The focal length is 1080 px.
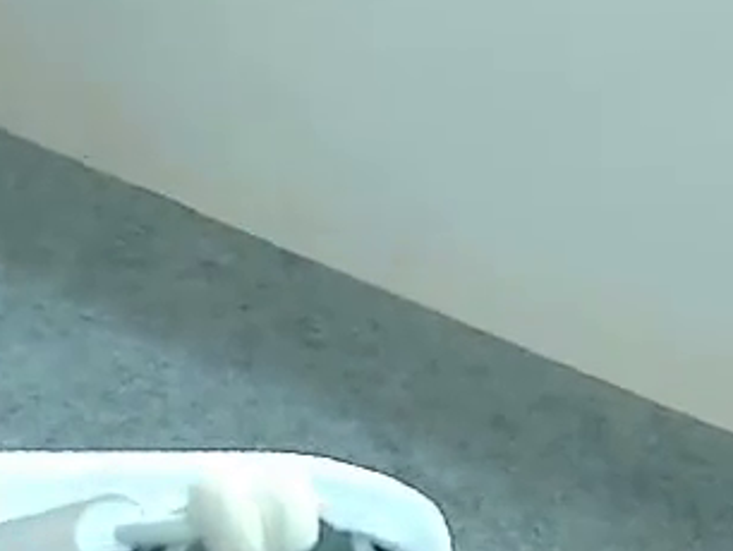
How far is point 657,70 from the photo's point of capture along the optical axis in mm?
467

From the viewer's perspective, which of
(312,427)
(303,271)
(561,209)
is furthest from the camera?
(303,271)

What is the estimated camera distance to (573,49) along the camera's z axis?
0.479 m

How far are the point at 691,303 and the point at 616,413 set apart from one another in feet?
0.202

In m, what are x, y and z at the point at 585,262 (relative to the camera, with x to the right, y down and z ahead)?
(0.103, -0.006, 0.513)

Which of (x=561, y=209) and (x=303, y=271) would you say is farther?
(x=303, y=271)

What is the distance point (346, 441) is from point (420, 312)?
0.382 feet

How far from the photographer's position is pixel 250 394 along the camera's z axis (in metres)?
0.474

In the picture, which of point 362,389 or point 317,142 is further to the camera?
point 317,142

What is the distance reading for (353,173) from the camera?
21.52 inches

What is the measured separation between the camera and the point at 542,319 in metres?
0.533

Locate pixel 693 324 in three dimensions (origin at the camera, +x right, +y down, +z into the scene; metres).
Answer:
(0.151, 0.023, 0.502)

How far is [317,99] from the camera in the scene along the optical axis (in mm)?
540

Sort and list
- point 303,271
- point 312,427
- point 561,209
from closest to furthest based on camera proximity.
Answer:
point 312,427 → point 561,209 → point 303,271

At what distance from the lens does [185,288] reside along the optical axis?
539 millimetres

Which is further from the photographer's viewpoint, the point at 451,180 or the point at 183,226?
the point at 183,226

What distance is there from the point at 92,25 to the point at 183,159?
0.084 meters

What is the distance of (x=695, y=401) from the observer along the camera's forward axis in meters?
0.515

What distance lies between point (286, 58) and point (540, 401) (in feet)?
0.682

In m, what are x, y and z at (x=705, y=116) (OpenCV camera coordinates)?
(0.143, -0.067, 0.466)

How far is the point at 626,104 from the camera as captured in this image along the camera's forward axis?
478 mm

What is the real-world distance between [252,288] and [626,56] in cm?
21.1

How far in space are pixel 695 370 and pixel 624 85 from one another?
0.452 feet
